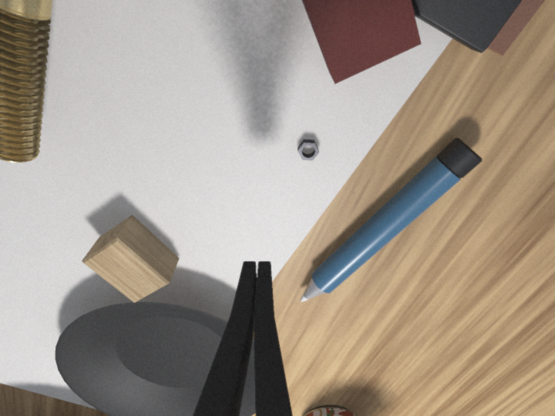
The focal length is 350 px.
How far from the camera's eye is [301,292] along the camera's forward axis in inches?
9.68

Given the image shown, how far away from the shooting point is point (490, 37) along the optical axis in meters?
0.15

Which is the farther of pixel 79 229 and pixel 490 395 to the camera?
pixel 490 395

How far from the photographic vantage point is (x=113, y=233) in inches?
7.96

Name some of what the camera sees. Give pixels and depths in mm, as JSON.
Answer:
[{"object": "block", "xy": [132, 260], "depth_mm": 198}, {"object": "plate", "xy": [144, 359], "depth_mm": 280}, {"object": "nut", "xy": [307, 156], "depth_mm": 186}, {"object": "marker", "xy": [394, 216], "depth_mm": 192}]

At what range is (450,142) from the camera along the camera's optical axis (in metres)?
0.18

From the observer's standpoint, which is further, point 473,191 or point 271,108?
point 473,191

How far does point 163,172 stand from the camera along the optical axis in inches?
7.71

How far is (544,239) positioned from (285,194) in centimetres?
16.3

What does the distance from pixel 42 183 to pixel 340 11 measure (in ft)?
0.59

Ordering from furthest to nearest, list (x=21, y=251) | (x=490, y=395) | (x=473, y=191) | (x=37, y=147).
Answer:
(x=490, y=395) > (x=21, y=251) > (x=473, y=191) > (x=37, y=147)

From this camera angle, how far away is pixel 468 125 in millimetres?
180

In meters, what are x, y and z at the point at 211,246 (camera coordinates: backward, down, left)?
(-0.223, 0.024, 0.041)

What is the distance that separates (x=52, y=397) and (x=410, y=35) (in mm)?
397

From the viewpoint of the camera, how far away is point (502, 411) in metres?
0.32

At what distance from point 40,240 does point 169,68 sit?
14.3cm

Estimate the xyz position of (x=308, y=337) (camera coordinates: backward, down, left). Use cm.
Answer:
(-27.2, 10.0, -2.4)

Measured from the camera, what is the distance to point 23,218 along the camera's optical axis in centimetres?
21.4
